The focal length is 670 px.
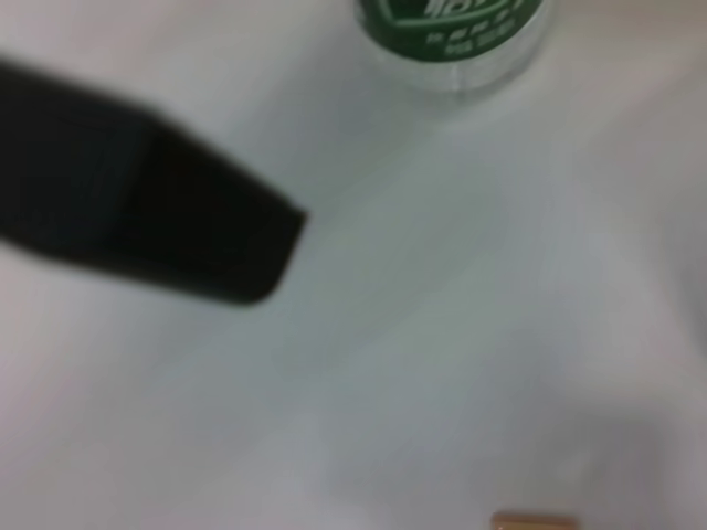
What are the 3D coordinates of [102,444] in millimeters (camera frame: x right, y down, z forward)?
(-86, 59, 224)

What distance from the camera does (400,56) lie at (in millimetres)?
190

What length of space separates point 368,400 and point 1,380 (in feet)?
0.43

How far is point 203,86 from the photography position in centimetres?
23.8

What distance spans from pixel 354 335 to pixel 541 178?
0.247ft

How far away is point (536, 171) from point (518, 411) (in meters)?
0.07

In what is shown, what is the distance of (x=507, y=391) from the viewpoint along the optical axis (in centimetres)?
19.6

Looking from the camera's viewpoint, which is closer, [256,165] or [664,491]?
[664,491]

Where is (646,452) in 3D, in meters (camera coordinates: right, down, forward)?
(0.078, 0.051, 0.184)

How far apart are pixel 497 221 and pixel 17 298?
0.561 feet

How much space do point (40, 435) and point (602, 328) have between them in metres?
0.19

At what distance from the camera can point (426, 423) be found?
0.20 metres

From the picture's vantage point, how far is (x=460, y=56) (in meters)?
0.18

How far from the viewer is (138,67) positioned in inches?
9.69

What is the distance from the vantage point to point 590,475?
0.19 m

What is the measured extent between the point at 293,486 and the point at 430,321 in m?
0.07

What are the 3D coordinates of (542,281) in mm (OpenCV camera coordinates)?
(54, 4, 199)

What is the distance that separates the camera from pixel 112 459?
0.730 feet

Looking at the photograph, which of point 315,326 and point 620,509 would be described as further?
point 315,326

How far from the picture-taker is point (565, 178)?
0.20 metres
